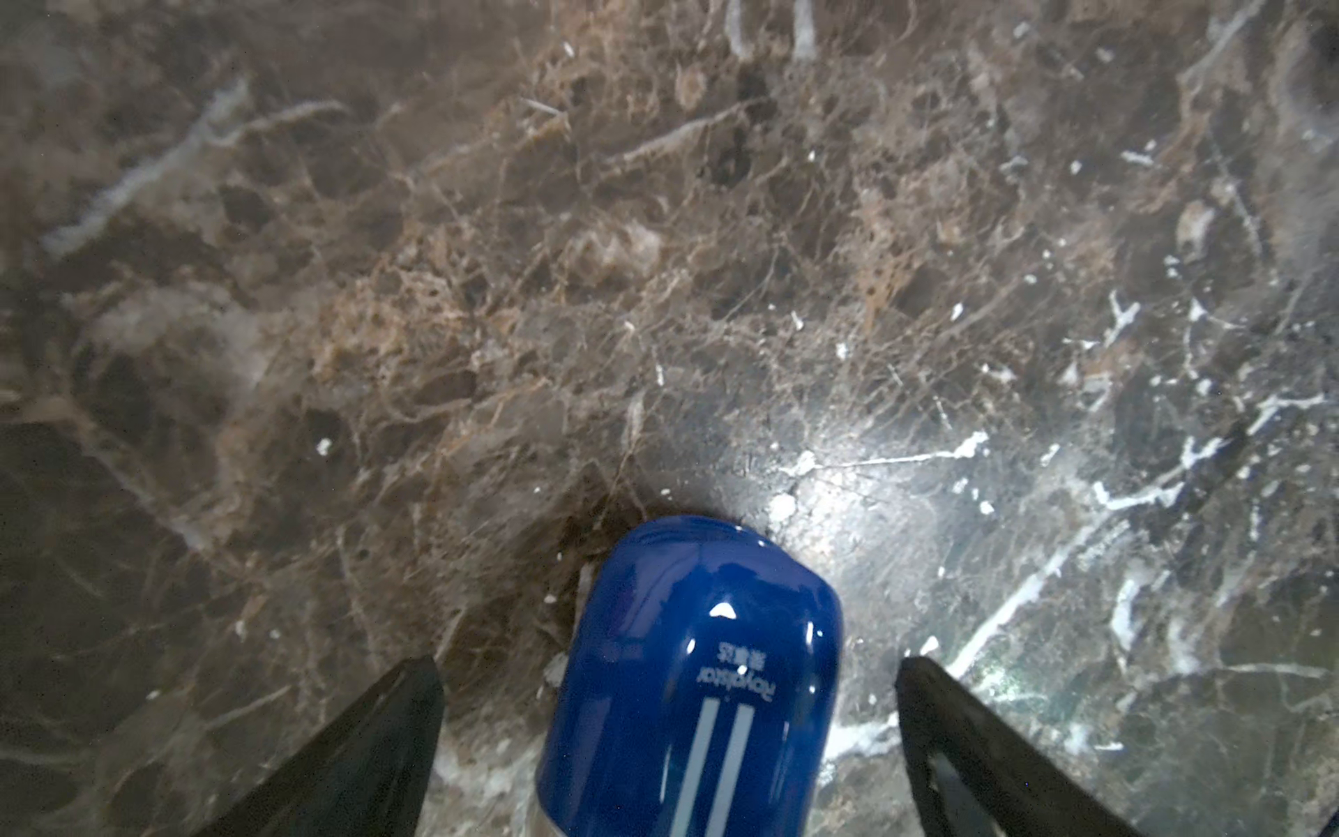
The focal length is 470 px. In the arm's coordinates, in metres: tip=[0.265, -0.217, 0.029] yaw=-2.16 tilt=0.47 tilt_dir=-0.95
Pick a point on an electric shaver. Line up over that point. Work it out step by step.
Electric shaver: at (695, 682)
Spot straight below the gripper: (664, 681)
Error right in the image ≈ 0.004 m
Error up in the image ≈ 0.005 m
Image right, in the arm's axes = (cos(yaw), sin(yaw)) = (cos(-2.16), sin(-2.16)) = (-0.556, -0.831)
Image up, in the arm's axes = (-sin(yaw), cos(yaw)) = (0.831, -0.556)
Move = error right × image right + error up × image up = 0.004 × (-0.556, -0.831) + 0.005 × (0.831, -0.556) = (0.002, -0.006) m
Goal = tip + move = (0.265, -0.217) + (0.002, -0.006) = (0.267, -0.223) m
Length of the move = √(0.002² + (-0.006)²) = 0.006 m
Lined up before moving (within 0.02 m)? 0.006 < 0.02, so yes
